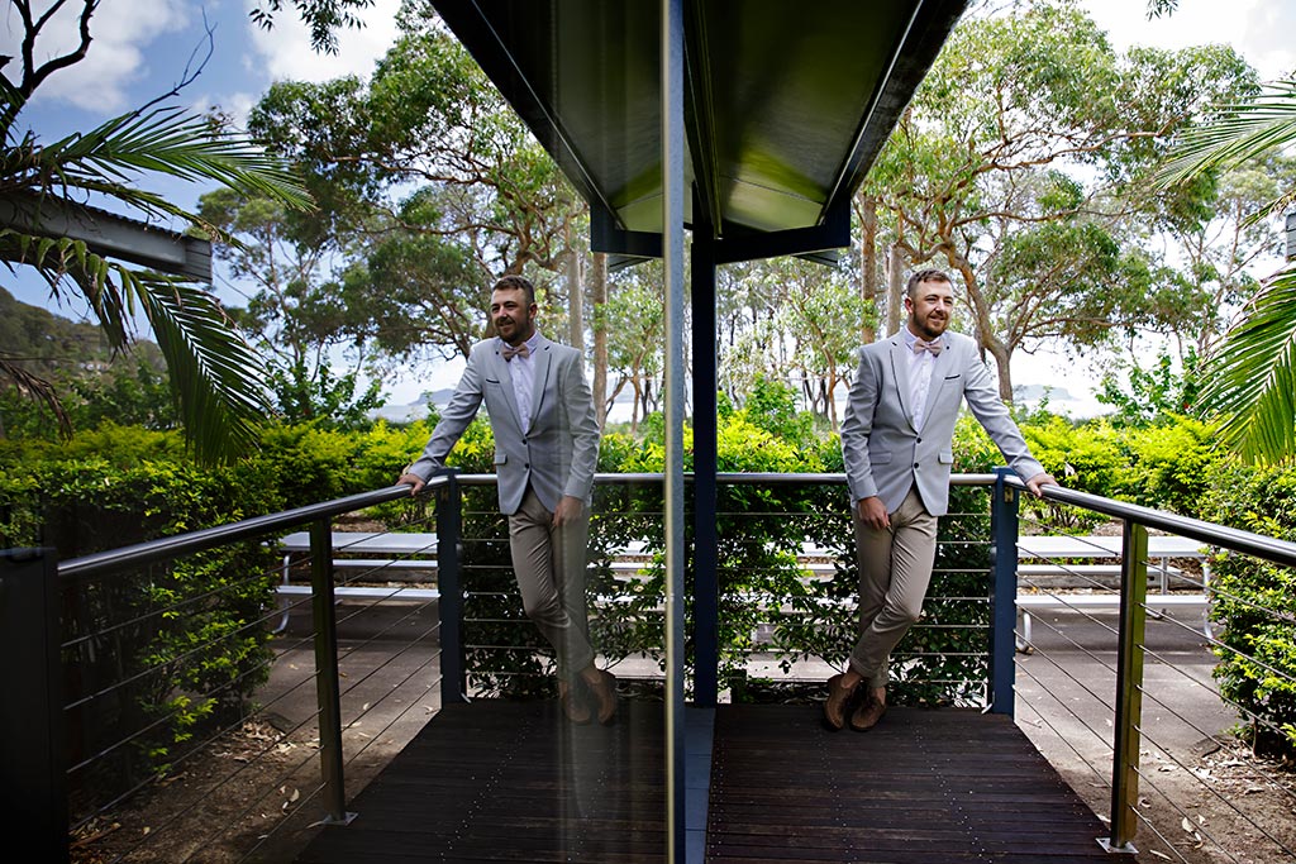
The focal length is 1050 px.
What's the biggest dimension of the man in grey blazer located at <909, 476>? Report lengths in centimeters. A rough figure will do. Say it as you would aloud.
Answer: one hundred seventy-three centimetres
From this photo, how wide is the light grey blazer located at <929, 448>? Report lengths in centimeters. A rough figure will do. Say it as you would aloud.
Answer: sixty-two centimetres
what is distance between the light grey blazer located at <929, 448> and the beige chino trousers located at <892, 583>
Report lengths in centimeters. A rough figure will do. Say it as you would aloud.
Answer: fifty-three centimetres
